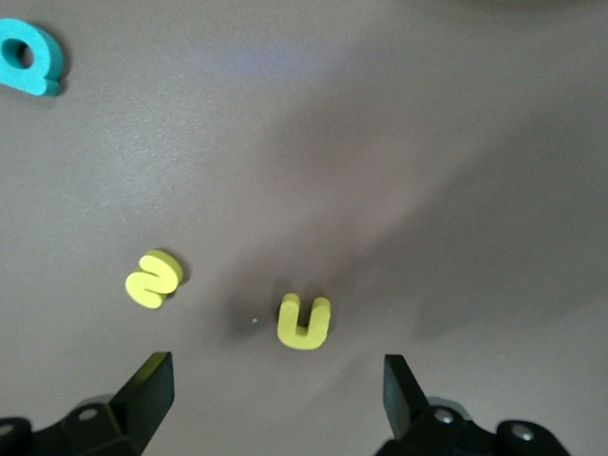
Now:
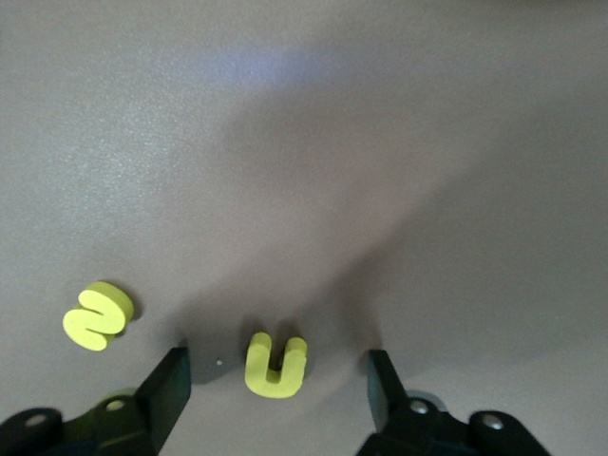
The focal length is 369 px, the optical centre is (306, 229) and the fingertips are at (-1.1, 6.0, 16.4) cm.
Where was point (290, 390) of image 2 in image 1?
[316, 342]
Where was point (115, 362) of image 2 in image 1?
[166, 320]
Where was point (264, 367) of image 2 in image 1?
[294, 323]
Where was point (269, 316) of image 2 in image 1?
[298, 279]
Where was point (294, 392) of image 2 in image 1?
[319, 344]
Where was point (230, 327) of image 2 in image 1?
[264, 288]
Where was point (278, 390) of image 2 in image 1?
[306, 343]
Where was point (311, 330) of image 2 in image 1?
[334, 291]
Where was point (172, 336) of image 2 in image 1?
[214, 297]
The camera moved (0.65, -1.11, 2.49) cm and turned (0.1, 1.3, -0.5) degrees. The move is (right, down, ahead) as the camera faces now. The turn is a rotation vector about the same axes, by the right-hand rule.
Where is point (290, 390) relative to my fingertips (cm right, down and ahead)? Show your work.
In image 1: (316, 342)
Lens distortion: small
Without the rotation = (316, 342) rotated by (-0.1, -1.3, 0.5) degrees = (307, 343)
Shift in y = 343 - 390 = -47 px
Pixels from centre = 343 - 229 = 114 px
Depth = (focal length · move down - pixels from centre · move ahead) / shift = (369 · (-1.11) - 114 · 2.49) / (-47) = (-409.59 - 283.86) / (-47) = -693.45 / (-47) = 14.8 cm
Right of the camera = (x - centre x) · depth / focal length = (290 - 306) · 14.8 / 369 = -0.6 cm
Down from the camera = (y - centre y) · depth / focal length = (390 - 229) · 14.8 / 369 = 6.5 cm
From the fingertips = (right, down, depth) - fingertips = (-0.6, 6.5, 14.8) - (-1.1, 6.0, 16.4) = (0.5, 0.5, -1.6) cm
Is that point where the fingertips would close? yes
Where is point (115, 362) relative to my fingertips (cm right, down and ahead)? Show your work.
In image 1: (166, 320)
Lens distortion: small
Without the rotation = (166, 320) rotated by (-0.1, -1.3, 0.5) degrees = (155, 320)
Shift in y = 320 - 362 = -42 px
Pixels from centre = 320 - 229 = 91 px
Depth = (focal length · move down - pixels from centre · move ahead) / shift = (369 · (-1.11) - 91 · 2.49) / (-42) = (-409.59 - 226.59) / (-42) = -636.18 / (-42) = 15.1 cm
Right of the camera = (x - centre x) · depth / focal length = (115 - 306) · 15.1 / 369 = -7.8 cm
Down from the camera = (y - centre y) · depth / focal length = (362 - 229) · 15.1 / 369 = 5.4 cm
From the fingertips = (right, down, depth) - fingertips = (-7.8, 5.4, 15.1) - (-1.1, 6.0, 16.4) = (-6.7, -0.6, -1.3) cm
Is that point where the fingertips would close? no
